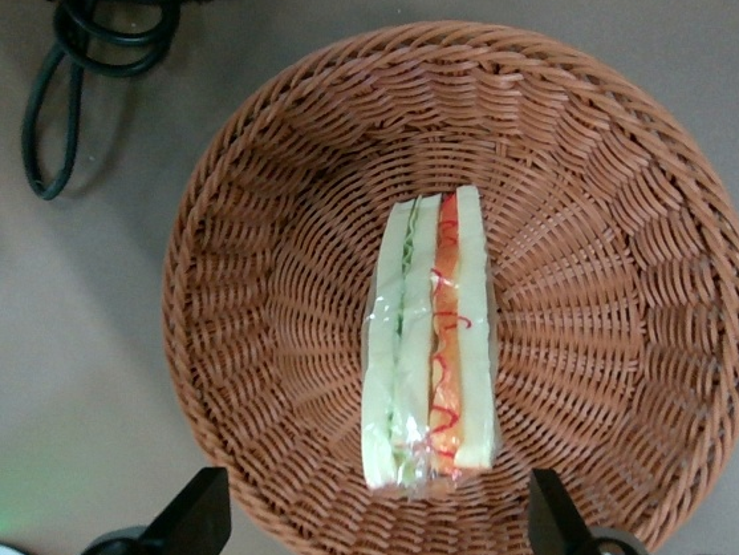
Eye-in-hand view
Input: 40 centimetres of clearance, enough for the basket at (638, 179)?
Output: Yes.
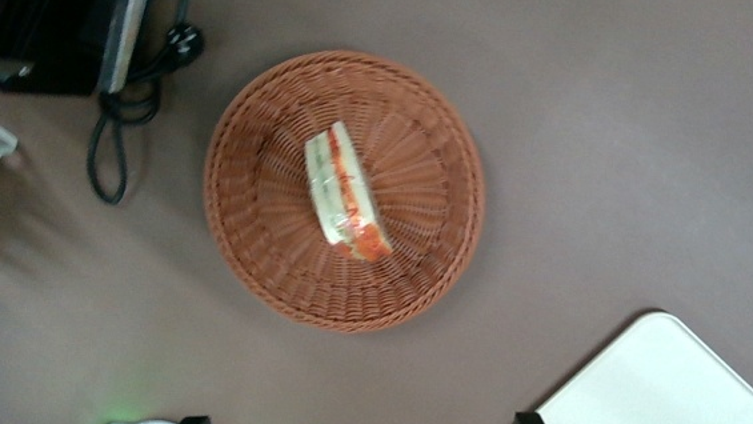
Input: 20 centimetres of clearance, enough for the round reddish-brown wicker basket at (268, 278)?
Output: No.
